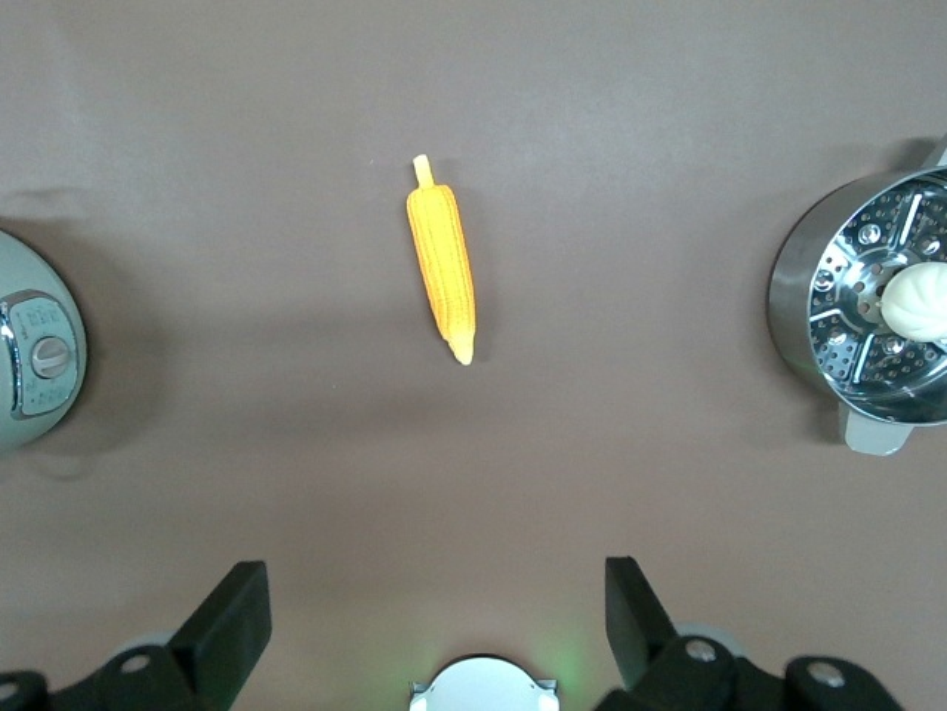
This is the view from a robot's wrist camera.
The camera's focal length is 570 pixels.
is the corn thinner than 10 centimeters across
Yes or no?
Yes

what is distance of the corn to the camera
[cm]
53.9 centimeters

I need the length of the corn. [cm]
20.9 centimeters

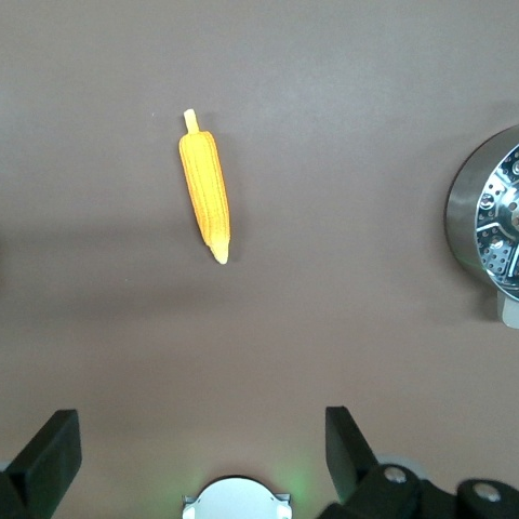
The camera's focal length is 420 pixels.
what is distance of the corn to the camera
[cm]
54.2 centimeters

